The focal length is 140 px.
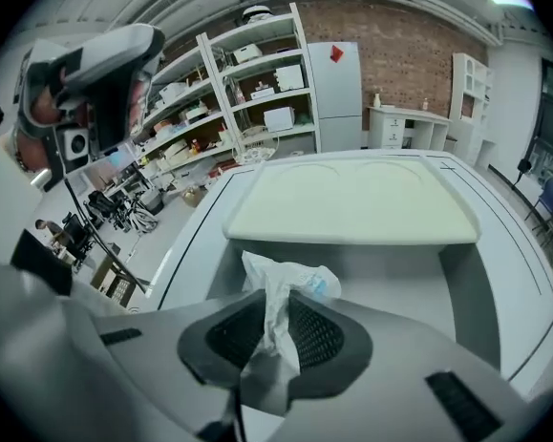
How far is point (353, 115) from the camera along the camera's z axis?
1330 mm

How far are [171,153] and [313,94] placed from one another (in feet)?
6.680

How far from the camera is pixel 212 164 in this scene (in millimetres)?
2294

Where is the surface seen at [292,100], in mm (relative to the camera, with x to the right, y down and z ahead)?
(220, -1702, 1684)

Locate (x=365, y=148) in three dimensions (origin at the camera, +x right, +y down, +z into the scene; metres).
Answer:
(1.502, -1.241, 2.063)

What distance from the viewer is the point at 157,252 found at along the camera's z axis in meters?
1.555

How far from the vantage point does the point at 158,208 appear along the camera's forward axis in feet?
7.217

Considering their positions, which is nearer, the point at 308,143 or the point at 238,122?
the point at 238,122

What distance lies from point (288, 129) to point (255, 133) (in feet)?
1.663

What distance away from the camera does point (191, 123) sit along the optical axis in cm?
152.4

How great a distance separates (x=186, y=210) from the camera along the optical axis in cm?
201.6

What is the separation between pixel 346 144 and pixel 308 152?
57.0 cm

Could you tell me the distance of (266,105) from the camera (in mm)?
1765

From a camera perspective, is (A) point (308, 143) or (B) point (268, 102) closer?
(B) point (268, 102)

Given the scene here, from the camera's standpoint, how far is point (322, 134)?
1.549 metres

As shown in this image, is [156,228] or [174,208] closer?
[156,228]

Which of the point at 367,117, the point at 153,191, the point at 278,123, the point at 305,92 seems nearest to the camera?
the point at 305,92

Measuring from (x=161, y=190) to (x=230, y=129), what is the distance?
1898 millimetres

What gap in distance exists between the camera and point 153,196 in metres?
2.099

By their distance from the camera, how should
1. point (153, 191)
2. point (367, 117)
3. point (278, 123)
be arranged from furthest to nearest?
point (153, 191) → point (367, 117) → point (278, 123)

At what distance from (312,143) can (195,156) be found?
5.961ft

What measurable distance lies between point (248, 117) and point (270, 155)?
106.6 centimetres

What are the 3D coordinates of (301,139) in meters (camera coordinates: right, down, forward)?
(0.389, -1.290, 2.093)
